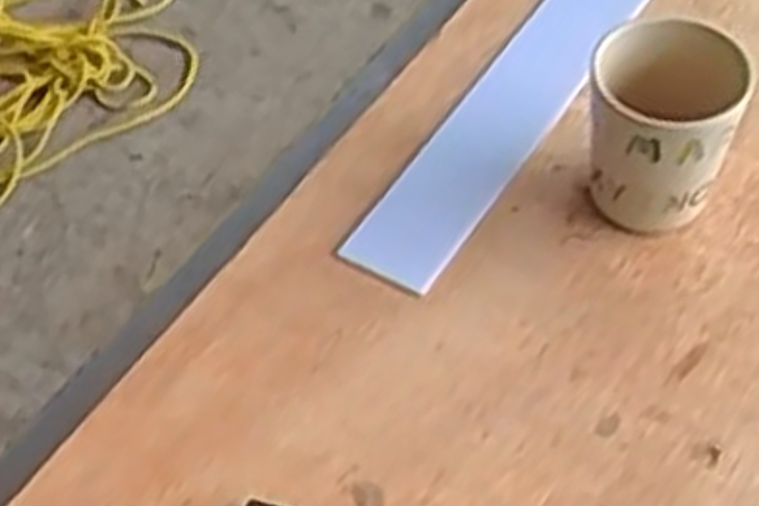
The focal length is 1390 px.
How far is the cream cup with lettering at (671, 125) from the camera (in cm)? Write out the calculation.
Edges: (670, 17), (670, 232)
Actual size ≈ 10.5 cm
Apparent size = 232 - 17 = 215 px
Distance from the camera = focal length × actual size / apparent size = 1390 × 10.5 / 215 = 67.9 cm
